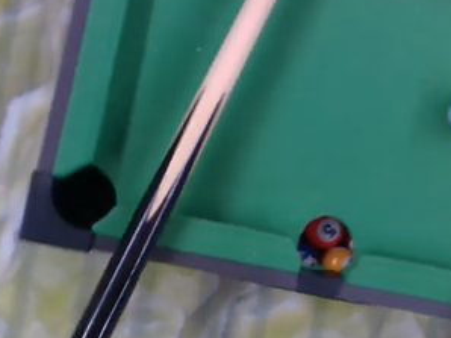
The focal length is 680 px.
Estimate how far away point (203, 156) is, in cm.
40.3
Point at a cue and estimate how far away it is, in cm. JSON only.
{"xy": [123, 272], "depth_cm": 36.6}
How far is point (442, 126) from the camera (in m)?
0.414
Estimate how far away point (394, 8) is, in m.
0.409
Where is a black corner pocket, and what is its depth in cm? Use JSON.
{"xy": [82, 190], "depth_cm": 39.2}
